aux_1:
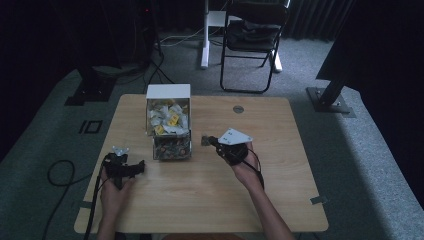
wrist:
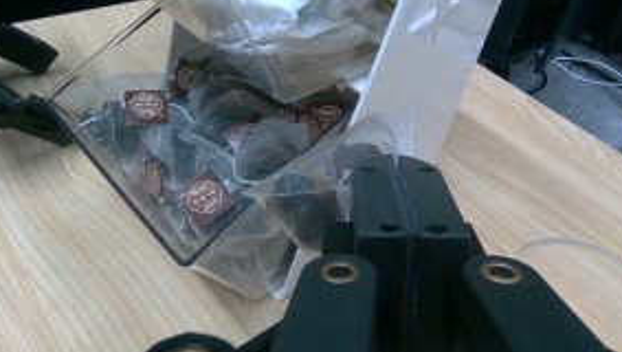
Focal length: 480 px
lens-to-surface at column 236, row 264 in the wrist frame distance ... 23.3 cm
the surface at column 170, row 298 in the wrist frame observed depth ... 26.0 cm
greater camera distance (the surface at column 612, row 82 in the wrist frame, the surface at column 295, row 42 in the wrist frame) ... The surface at column 612, row 82 in the wrist frame
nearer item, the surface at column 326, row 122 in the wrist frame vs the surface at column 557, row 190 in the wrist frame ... The surface at column 326, row 122 in the wrist frame
